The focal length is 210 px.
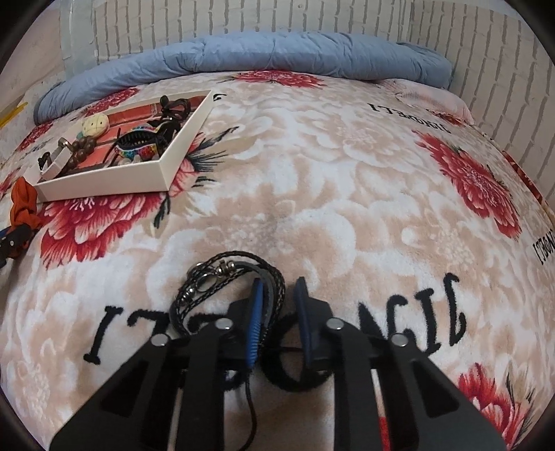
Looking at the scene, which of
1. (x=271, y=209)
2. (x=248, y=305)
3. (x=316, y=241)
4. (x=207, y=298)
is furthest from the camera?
(x=271, y=209)

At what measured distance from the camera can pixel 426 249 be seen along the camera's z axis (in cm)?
15.1

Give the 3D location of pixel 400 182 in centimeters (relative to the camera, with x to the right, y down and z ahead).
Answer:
(13.5, -5.0, 20.6)

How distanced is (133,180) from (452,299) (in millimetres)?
293

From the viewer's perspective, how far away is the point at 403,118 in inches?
14.82

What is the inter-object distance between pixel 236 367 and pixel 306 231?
108 millimetres

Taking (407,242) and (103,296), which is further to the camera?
(407,242)

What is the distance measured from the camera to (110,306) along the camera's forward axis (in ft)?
0.352

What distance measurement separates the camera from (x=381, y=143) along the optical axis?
264mm

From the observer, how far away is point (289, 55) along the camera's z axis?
0.538 m

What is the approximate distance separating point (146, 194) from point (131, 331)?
13.6 centimetres

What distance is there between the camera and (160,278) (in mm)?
128

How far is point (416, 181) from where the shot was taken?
0.696 ft

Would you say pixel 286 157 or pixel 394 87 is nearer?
pixel 286 157

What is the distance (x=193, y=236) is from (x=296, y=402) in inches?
5.23

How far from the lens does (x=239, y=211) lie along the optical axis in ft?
0.560

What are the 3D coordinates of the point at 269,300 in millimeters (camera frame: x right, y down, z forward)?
(-5, 40, 113)
